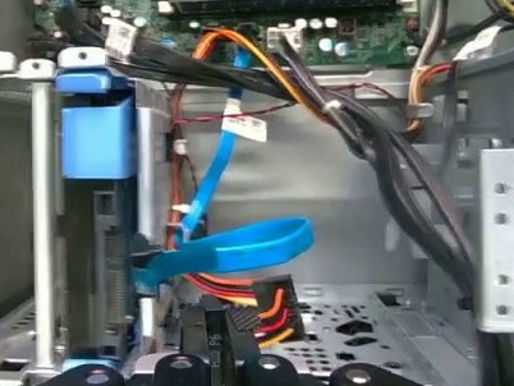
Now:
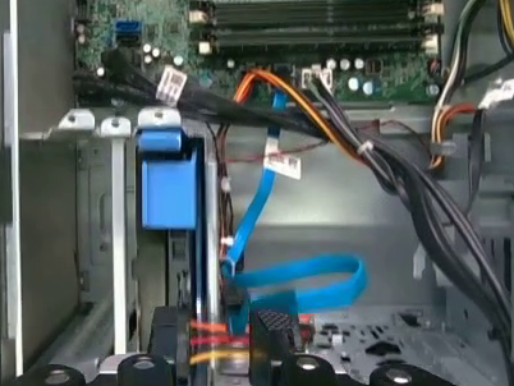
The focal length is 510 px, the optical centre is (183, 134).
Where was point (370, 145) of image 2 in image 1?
[336, 103]
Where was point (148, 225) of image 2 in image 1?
[69, 175]
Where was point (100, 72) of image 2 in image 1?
[57, 34]
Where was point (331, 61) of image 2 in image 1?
[301, 21]
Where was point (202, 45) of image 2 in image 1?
[162, 3]
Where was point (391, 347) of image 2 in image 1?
[364, 325]
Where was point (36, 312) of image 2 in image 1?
out of view
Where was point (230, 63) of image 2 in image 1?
[194, 24]
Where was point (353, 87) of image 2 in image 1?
[325, 48]
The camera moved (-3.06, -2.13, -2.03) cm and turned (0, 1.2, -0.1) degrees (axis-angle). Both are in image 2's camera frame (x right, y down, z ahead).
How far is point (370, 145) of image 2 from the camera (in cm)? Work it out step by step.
Match in image 1: (336, 103)
Lens distortion: small
Corrected for the turn = (336, 103) rotated by (0, -1.2, 0.1) degrees = (324, 103)
Shift in x = 324 - 370 = -46 px
Pixels from centre = 324 - 183 = 141 px
Depth = (focal length * move right - pixels from centre * move ahead) / shift = (510 * (-3.06) - 141 * (-2.03)) / (-46) = (-1560.6 - (-286.23)) / (-46) = -1274.37 / (-46) = 27.7 cm
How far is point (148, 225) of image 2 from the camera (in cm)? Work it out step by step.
Match in image 1: (69, 175)
Lens distortion: small
Corrected for the turn = (69, 175) rotated by (0, -1.2, 0.1) degrees = (58, 175)
Shift in x = 58 - 148 = -90 px
Pixels from centre = 58 - 183 = -125 px
Depth = (focal length * move right - pixels from centre * move ahead) / shift = (510 * (-3.06) - (-125) * (-2.03)) / (-90) = (-1560.6 - 253.75) / (-90) = -1814.35 / (-90) = 20.2 cm
